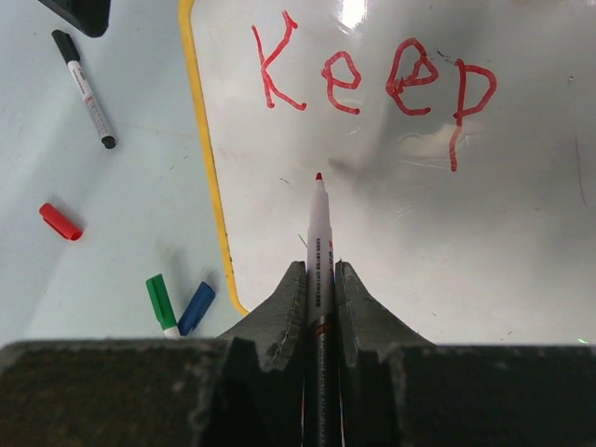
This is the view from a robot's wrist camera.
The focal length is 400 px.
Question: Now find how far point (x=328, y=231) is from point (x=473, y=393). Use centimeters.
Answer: 12.0 centimeters

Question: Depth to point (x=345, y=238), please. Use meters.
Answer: 0.215 meters

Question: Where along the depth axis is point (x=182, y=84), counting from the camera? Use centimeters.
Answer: 37.0 centimeters

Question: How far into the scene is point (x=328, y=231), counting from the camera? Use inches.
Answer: 5.9 inches

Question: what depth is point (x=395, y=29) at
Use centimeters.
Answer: 15.5 centimeters

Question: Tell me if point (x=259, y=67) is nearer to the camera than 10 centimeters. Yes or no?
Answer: no

